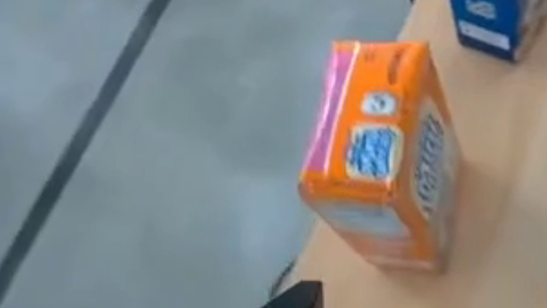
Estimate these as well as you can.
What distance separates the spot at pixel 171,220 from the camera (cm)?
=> 168
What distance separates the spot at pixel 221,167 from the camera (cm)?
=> 168
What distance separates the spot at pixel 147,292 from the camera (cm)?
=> 161
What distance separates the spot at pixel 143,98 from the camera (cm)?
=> 191
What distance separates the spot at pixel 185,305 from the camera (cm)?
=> 154
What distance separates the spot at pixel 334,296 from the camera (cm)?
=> 33
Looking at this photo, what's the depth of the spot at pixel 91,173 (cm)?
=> 187
